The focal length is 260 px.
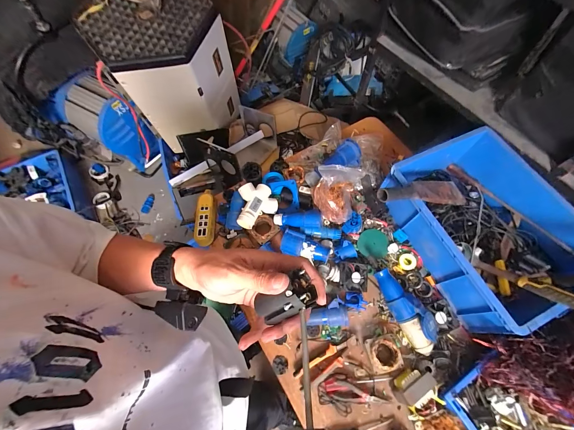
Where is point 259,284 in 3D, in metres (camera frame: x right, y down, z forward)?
(-0.025, 0.063, 0.236)

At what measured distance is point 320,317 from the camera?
0.701 m

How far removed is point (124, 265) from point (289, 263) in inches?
8.66

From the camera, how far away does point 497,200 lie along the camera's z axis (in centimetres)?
81.7

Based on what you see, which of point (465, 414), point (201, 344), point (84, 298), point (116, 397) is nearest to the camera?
point (116, 397)

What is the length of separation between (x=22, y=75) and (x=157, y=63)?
660mm

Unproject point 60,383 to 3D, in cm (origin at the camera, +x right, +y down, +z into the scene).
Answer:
(-17.4, 13.0, 19.9)

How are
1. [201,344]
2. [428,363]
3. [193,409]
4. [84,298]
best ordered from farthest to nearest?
[428,363], [201,344], [193,409], [84,298]

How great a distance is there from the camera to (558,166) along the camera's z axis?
2.297 feet

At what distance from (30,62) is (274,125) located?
106.0 cm

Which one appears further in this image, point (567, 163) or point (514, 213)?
point (514, 213)

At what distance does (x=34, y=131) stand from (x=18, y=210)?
4.807ft

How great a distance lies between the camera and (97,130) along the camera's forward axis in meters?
1.432

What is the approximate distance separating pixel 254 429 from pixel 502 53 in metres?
1.266

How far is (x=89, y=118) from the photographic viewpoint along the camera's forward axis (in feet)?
4.519

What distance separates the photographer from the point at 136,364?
0.871ft

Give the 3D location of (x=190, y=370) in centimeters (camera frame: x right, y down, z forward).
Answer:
(-13.8, 22.4, 37.1)

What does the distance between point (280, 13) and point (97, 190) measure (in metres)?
1.559

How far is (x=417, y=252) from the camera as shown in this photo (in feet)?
2.576

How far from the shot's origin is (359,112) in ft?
4.633

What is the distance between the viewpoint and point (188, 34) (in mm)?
923

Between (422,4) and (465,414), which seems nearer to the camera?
(465,414)

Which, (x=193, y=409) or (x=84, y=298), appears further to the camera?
(x=193, y=409)
